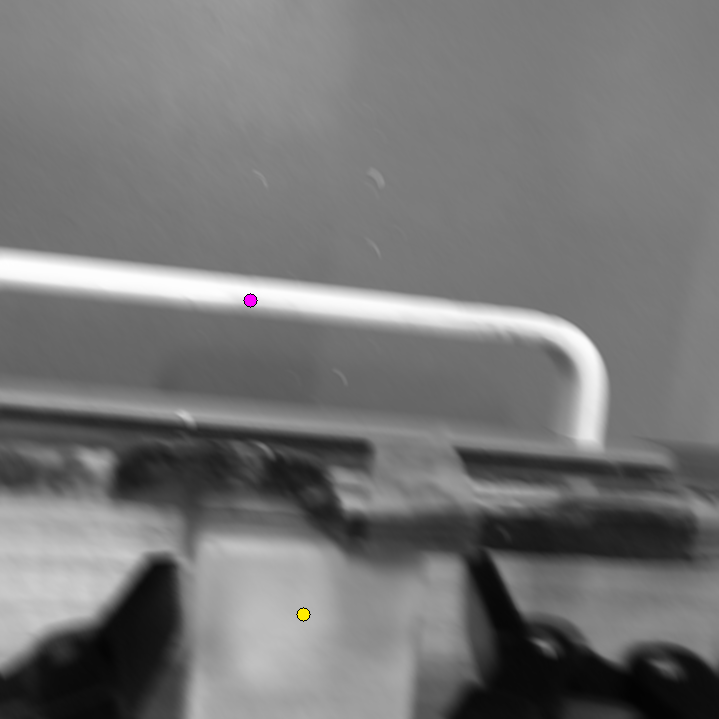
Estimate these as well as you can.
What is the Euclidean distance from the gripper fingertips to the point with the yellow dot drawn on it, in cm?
4.3

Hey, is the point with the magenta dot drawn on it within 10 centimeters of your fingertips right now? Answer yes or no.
yes

